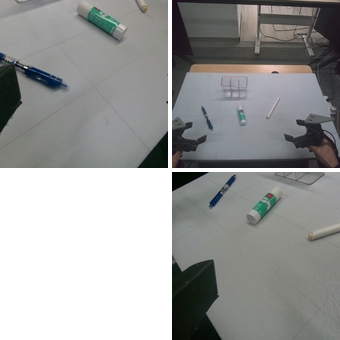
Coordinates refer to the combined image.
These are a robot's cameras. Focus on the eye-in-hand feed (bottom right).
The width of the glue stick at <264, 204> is 2.4 cm.
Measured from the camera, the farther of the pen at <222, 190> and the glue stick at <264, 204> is the pen.
